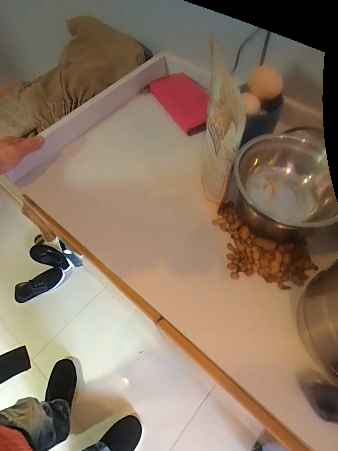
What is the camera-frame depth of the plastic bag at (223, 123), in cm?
36.1
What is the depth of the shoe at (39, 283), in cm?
121.4
